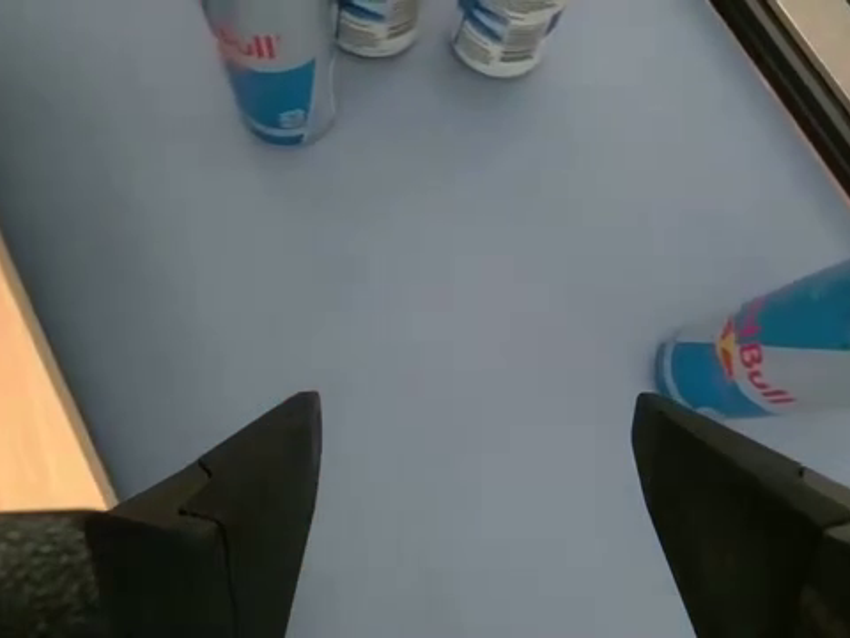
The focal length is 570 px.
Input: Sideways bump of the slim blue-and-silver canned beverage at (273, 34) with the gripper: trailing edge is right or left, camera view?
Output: right
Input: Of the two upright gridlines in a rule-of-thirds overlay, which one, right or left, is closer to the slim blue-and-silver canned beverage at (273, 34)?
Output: left
